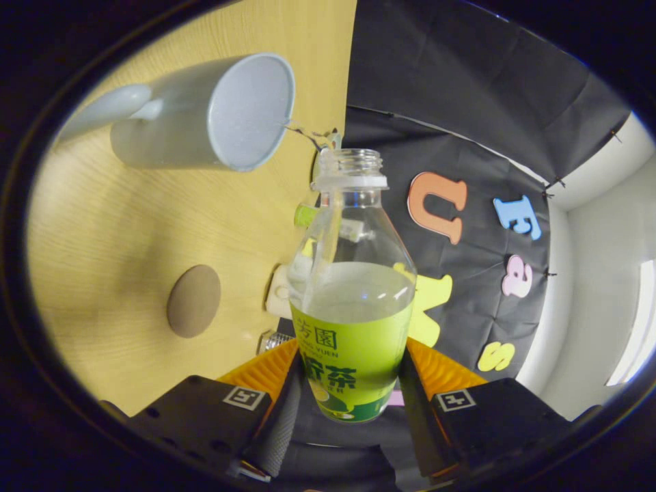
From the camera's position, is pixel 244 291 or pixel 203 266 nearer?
pixel 203 266

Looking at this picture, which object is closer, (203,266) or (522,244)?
(203,266)

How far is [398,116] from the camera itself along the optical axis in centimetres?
89.1

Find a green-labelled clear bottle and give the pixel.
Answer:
(353, 301)

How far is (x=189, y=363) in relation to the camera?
23.3cm

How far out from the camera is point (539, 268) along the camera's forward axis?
76.8 centimetres

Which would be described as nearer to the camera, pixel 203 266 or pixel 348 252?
pixel 348 252

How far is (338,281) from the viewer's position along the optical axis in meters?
0.087

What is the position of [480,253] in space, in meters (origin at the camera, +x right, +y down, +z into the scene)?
(0.660, 0.033, 0.797)

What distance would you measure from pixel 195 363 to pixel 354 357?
323 millimetres

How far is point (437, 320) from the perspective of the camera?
2.437 feet

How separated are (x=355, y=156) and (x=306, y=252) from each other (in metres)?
0.054

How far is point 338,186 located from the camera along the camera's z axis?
0.093 meters

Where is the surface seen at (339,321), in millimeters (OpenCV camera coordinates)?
(4, 35, 85)

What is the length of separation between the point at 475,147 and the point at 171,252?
1329 millimetres

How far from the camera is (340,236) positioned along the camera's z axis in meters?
0.092

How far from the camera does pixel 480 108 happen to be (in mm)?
640

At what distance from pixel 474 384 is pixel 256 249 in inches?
18.18
